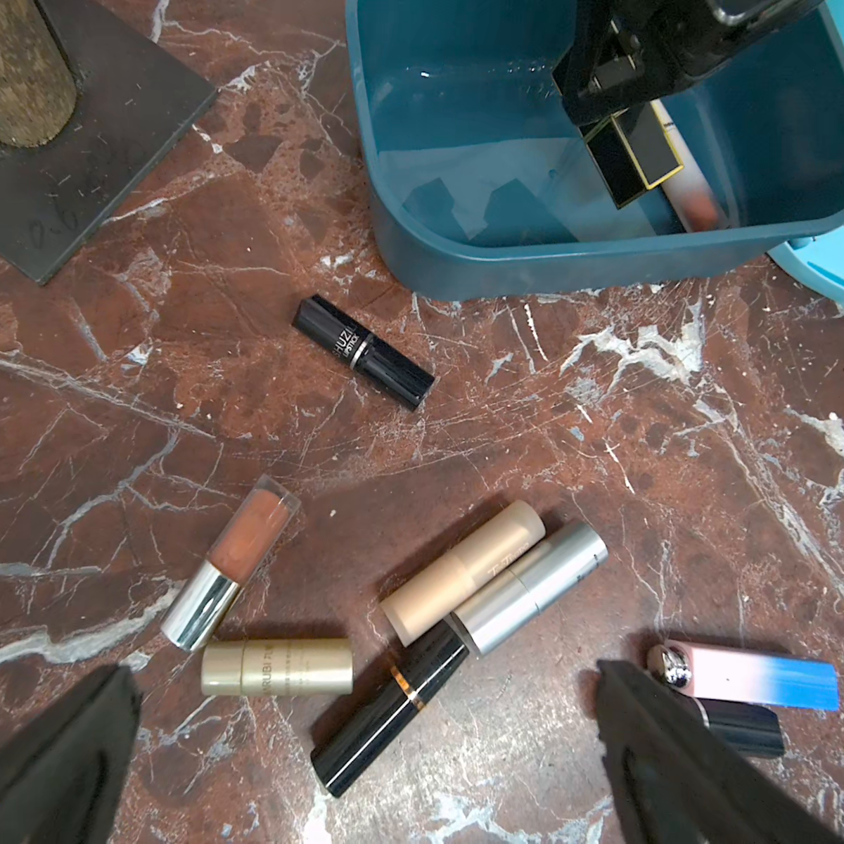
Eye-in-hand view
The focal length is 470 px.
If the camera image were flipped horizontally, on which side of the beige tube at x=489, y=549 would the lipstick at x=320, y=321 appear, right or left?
Right
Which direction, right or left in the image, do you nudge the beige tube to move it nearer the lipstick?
Left
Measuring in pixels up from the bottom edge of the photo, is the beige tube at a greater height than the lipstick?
No
